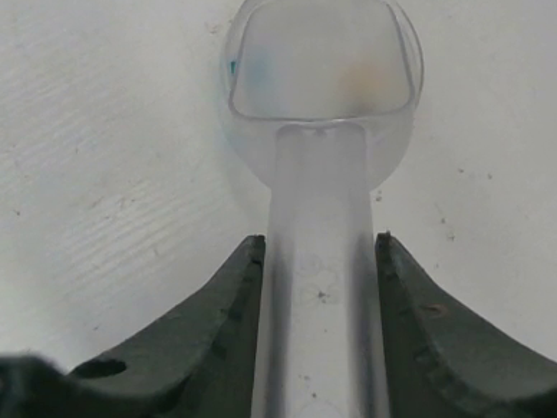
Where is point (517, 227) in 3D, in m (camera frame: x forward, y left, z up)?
(0.315, -0.125, -0.010)

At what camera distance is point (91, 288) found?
281 millimetres

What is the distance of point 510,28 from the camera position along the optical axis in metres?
0.328

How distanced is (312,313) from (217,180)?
0.587ft

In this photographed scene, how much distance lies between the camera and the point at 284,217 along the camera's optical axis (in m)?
0.140

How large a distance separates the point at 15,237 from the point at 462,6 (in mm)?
251

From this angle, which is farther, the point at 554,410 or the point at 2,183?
the point at 2,183

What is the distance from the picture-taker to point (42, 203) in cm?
28.2

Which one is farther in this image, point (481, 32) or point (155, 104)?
point (481, 32)

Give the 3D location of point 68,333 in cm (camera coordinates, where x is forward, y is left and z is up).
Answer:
(27.7, 9.0, -5.3)

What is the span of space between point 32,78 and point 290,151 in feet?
0.591

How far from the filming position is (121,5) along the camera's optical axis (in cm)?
29.7

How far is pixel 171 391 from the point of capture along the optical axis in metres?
0.063

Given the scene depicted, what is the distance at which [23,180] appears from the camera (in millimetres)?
282

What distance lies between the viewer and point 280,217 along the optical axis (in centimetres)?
14.1

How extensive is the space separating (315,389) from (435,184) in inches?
8.55

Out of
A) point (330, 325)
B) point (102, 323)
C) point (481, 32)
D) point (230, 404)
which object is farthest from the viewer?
point (481, 32)

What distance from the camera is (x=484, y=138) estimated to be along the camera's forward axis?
1.044 feet

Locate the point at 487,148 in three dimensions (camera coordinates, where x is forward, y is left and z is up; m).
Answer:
(0.318, -0.111, 0.032)

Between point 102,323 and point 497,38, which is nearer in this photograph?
point 102,323

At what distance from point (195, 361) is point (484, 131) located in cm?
27.5

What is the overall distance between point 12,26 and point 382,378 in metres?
0.251

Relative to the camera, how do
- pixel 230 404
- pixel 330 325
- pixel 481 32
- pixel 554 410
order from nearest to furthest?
pixel 554 410, pixel 230 404, pixel 330 325, pixel 481 32
